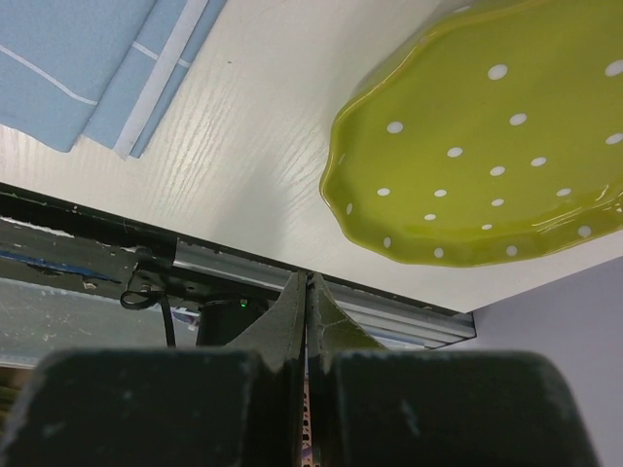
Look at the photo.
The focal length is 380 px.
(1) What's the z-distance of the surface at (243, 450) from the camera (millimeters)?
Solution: 33
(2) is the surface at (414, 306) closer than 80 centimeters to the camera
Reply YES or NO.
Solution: YES
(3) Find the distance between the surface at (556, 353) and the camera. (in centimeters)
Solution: 40.3
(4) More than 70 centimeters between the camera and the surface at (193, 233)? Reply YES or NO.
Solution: NO
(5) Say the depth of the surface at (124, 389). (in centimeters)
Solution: 3.2
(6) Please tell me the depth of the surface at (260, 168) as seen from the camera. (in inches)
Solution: 8.9
